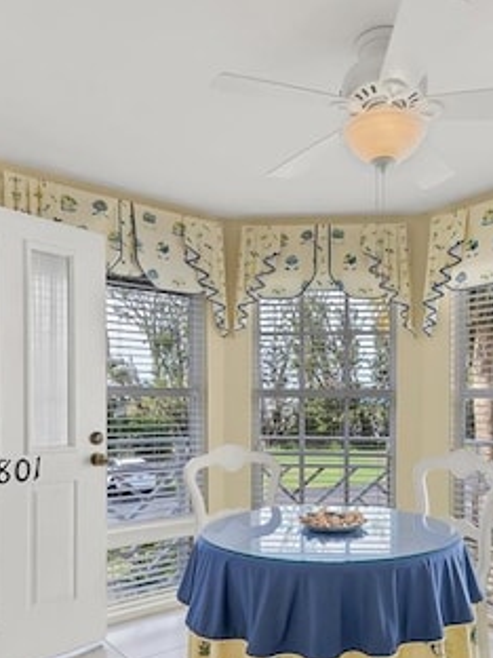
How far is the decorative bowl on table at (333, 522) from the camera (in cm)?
209.0
